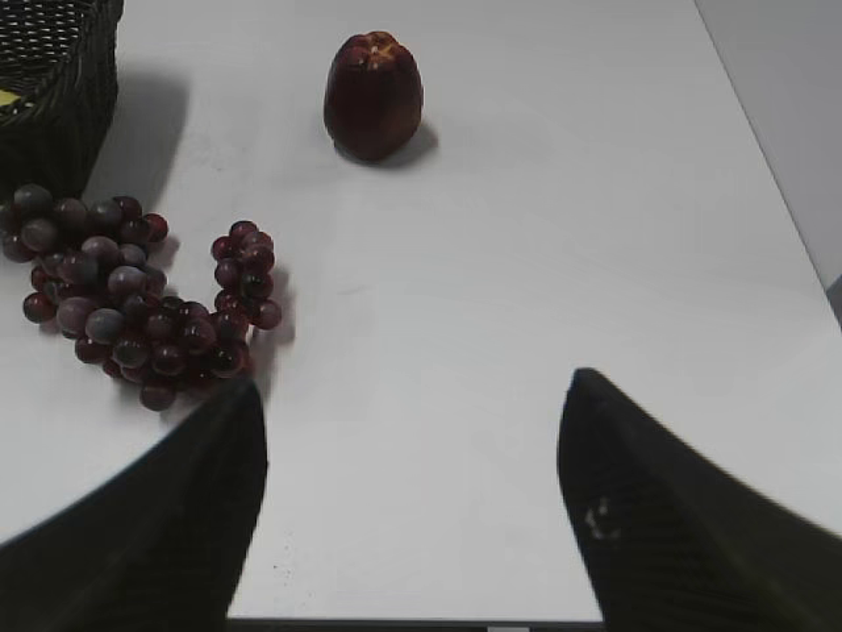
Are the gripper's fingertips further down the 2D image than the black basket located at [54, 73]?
Yes.

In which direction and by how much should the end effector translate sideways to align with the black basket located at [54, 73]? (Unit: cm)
Left by 20.6 cm.

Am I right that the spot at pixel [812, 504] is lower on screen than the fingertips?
Yes.

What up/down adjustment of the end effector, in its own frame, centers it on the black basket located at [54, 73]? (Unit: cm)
Up by 3.2 cm.

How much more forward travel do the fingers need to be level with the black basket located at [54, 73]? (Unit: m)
0.304 m.

